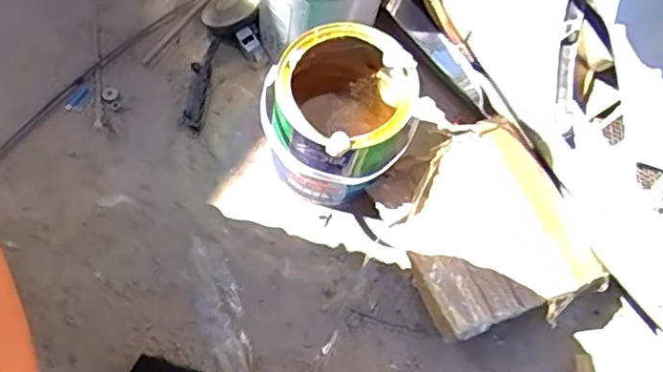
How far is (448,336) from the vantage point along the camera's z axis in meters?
0.652

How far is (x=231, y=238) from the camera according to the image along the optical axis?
28.58 inches

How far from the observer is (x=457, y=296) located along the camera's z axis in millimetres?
662

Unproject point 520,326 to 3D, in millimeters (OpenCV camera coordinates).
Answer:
(212, 162, 719)

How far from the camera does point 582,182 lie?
30.07 inches

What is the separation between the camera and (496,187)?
0.686 m

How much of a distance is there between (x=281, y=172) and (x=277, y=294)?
0.154 metres

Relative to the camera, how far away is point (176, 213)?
0.730 m

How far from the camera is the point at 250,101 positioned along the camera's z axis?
810 mm

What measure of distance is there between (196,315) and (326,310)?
0.494ft

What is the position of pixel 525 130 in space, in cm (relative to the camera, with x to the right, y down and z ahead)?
(22.4, -6.3, 76.3)

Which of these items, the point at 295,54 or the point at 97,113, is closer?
the point at 295,54

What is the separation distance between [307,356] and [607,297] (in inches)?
13.69

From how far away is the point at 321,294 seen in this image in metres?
0.708

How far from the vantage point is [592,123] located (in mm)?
798

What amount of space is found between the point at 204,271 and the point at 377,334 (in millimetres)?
211

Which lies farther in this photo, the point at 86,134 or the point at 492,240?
the point at 86,134

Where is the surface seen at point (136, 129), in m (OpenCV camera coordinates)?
(-0.254, -0.074, 0.776)

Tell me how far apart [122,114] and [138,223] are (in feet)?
0.516

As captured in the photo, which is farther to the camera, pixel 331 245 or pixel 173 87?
pixel 173 87

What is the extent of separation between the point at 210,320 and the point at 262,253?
104mm
